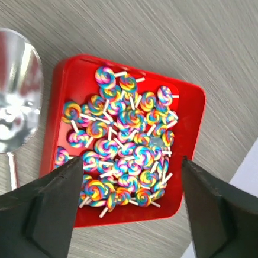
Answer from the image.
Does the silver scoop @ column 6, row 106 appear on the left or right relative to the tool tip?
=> left
